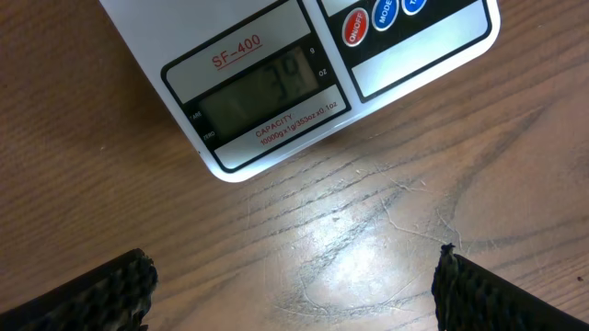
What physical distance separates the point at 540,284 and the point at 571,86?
0.395ft

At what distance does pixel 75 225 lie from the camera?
0.17 meters

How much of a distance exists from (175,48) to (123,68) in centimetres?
4.1

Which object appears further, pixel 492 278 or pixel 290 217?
pixel 290 217

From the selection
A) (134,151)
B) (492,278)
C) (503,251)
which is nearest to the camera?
(492,278)

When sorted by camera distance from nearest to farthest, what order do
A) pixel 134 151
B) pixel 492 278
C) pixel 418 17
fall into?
1. pixel 492 278
2. pixel 418 17
3. pixel 134 151

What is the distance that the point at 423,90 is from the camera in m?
0.16

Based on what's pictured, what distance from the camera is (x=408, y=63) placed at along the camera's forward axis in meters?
0.14

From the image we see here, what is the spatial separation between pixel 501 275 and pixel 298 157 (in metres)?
0.15

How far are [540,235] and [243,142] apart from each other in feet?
0.60

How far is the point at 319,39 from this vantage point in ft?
0.42

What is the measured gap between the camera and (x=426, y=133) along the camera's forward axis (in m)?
0.16

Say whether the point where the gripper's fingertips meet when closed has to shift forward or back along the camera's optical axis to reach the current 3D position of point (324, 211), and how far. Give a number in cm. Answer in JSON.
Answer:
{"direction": "forward", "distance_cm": 7.4}

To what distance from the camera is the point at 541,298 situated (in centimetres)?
18.8

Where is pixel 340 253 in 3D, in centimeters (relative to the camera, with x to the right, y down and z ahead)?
(2.6, 5.2, 17.6)

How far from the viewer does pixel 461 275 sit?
85 mm

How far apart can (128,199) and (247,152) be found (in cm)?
7.6

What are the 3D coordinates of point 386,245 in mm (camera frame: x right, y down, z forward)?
(53, 47, 176)

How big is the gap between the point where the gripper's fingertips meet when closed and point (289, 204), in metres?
0.07

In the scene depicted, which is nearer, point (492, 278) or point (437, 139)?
point (492, 278)

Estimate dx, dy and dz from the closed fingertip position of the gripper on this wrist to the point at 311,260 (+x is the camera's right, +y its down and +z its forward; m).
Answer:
(0.010, 0.022, 0.081)

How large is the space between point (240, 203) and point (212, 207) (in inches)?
0.63

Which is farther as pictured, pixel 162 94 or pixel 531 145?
pixel 531 145

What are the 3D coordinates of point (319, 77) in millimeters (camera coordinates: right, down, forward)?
(11, -40, 135)

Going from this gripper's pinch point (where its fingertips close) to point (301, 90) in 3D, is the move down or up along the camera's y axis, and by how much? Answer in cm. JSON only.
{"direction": "up", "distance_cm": 6.8}

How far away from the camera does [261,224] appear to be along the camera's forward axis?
170mm

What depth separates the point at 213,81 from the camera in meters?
0.13
